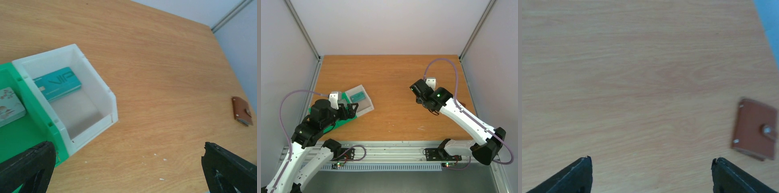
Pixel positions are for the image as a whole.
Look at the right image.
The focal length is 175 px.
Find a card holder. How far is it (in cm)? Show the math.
Location: (755, 129)
Edge pixels: (751, 156), (761, 102)
Span in the image = √((761 − 751)² + (156 − 102)²) = 55 px
Real span ≈ 11.1 cm
Distance = focal length × real span ÷ span in the image = 175 × 11.1 ÷ 55 = 35.3 cm
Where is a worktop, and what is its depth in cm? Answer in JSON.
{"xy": [643, 66], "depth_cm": 35.5}
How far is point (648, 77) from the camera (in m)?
0.35
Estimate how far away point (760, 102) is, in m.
0.37
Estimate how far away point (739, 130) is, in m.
0.33
